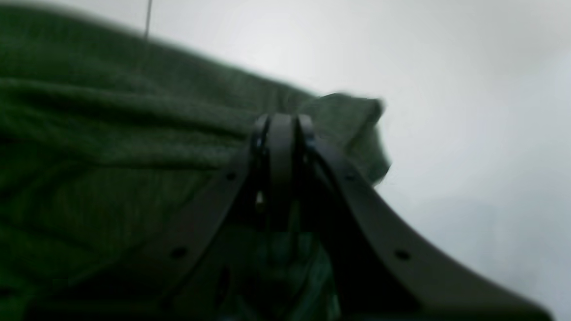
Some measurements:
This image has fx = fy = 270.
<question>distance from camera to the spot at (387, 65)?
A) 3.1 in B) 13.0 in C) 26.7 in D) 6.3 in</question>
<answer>D</answer>
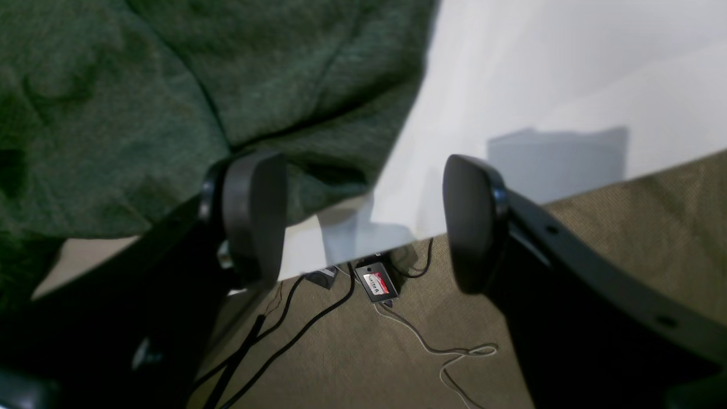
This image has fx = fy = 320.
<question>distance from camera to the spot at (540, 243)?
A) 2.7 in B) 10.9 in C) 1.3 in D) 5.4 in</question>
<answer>A</answer>
